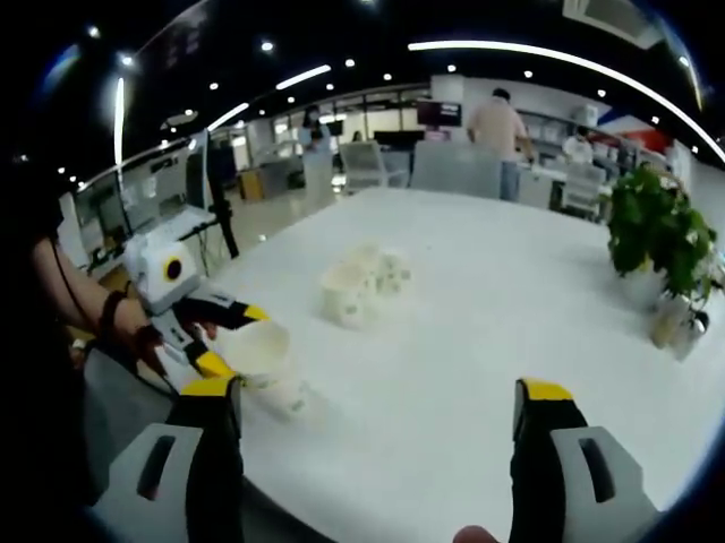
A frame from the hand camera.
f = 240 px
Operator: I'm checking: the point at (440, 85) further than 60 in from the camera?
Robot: yes
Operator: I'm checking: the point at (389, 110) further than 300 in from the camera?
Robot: no
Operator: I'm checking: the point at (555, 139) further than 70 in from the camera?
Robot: yes
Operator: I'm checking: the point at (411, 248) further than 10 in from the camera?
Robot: yes
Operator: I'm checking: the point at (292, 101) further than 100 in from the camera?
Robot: yes
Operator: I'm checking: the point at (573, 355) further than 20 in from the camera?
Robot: no
